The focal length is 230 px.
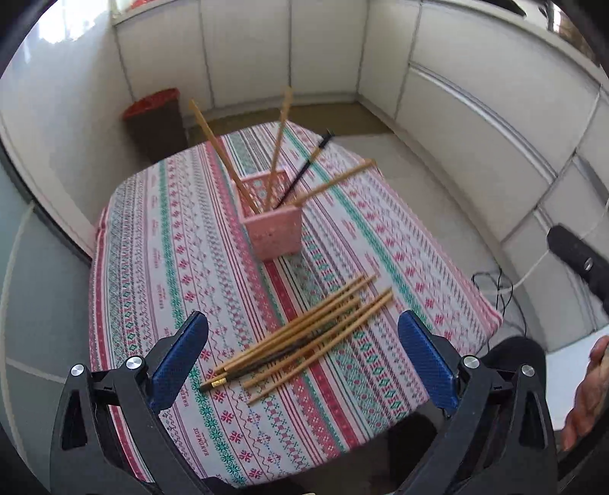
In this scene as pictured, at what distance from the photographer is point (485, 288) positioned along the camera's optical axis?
1.921 feet

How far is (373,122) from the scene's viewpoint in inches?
42.31

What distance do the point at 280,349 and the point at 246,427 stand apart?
111 mm

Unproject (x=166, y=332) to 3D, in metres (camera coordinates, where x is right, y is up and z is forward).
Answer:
(-0.192, -0.116, 0.271)

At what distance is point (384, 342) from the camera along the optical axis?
275mm

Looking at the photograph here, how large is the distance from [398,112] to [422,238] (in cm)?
83.7

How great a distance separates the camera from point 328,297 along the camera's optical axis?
303 mm

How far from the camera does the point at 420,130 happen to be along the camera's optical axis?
80.4cm

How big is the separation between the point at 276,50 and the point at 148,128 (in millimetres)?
685

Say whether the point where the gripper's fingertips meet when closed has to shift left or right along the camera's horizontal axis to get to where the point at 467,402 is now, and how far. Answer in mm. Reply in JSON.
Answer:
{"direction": "right", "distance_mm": 50}

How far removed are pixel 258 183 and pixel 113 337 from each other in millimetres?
326

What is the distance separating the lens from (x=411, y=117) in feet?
2.70

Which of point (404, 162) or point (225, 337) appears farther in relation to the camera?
point (404, 162)

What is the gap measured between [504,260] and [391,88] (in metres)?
0.89

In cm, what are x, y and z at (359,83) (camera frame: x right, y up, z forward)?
(31.5, 94.0, 106.9)

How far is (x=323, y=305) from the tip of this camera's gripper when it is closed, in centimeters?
17.4

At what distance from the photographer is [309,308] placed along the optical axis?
300mm

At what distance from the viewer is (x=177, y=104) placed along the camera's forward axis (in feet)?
2.40

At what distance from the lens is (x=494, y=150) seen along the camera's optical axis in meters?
0.50

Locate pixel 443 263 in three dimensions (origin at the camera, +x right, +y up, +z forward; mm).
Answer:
(229, -24, 337)

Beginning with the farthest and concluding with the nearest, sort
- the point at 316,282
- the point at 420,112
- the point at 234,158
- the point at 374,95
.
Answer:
1. the point at 374,95
2. the point at 420,112
3. the point at 234,158
4. the point at 316,282

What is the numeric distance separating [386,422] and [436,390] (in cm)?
22.4

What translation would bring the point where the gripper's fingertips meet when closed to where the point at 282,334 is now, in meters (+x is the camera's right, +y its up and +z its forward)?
(-0.027, -0.070, 0.145)

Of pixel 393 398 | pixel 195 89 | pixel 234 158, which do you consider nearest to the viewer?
pixel 393 398

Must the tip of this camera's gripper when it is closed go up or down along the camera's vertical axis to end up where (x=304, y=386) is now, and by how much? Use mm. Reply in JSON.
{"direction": "down", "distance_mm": 129}

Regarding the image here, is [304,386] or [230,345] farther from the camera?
[230,345]

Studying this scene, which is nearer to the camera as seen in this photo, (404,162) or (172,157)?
(172,157)
